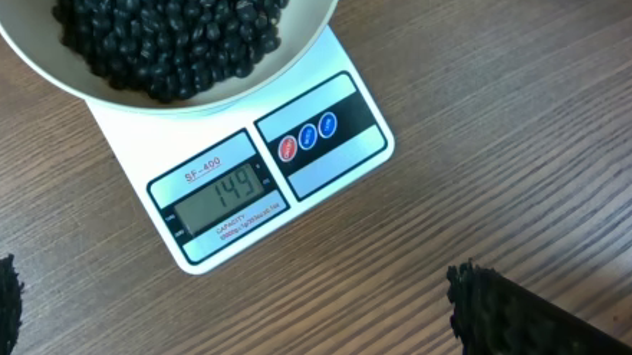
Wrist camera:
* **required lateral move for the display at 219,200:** left
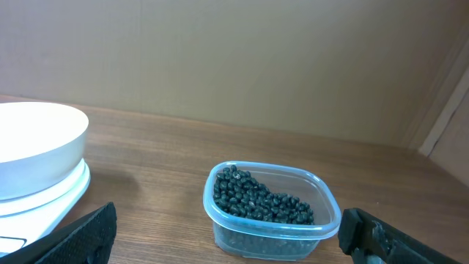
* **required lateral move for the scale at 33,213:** left
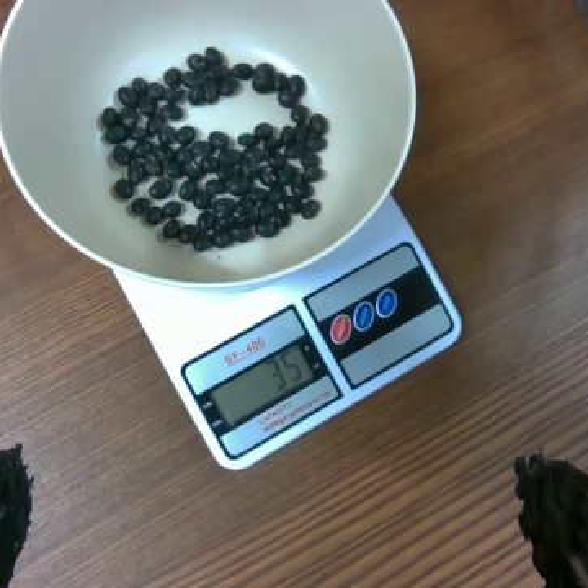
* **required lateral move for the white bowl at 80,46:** left
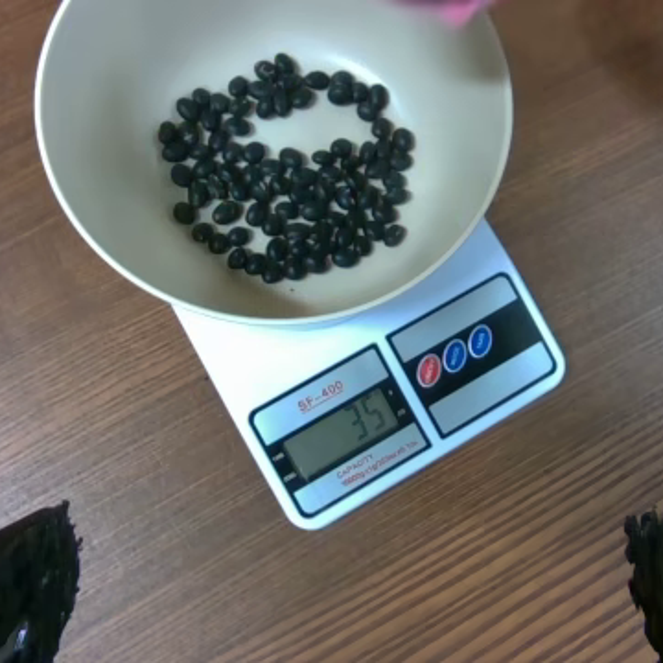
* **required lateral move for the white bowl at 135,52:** left
